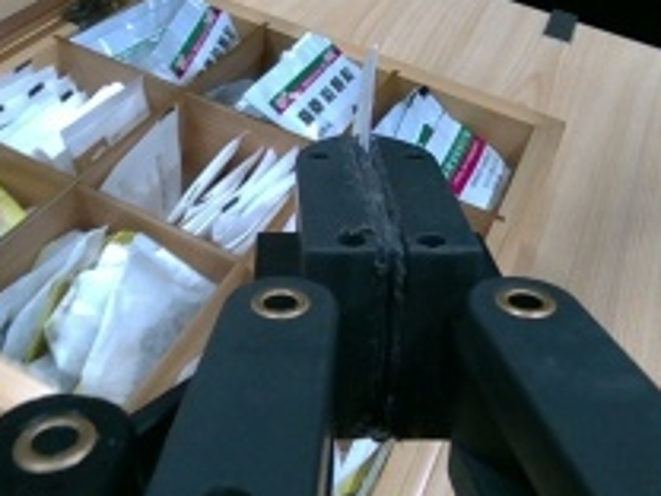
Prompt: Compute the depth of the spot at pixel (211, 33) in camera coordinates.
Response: 32 cm.

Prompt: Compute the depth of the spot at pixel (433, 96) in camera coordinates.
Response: 31 cm.

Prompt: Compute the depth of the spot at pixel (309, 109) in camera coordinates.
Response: 29 cm.

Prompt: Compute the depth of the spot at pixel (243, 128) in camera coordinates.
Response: 28 cm.

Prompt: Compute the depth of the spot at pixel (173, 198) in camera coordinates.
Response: 30 cm.

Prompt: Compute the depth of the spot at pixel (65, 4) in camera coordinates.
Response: 30 cm.

